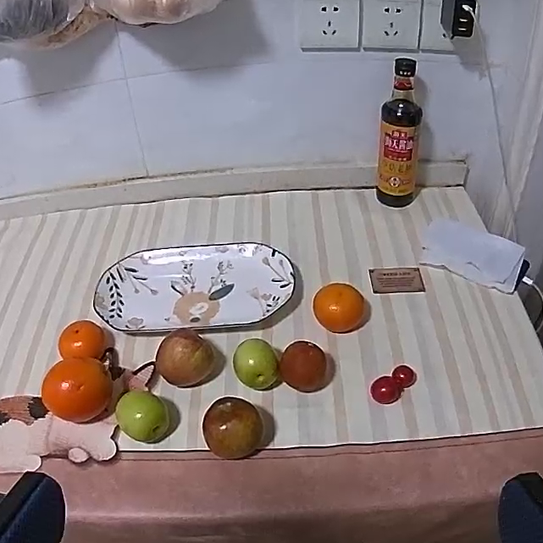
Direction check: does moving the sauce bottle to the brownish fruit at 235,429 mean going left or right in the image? left
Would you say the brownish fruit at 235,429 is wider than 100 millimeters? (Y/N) N.
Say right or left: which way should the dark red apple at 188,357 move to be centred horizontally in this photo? right
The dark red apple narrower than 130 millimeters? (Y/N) Y.
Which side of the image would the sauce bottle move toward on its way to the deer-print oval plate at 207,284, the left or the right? left
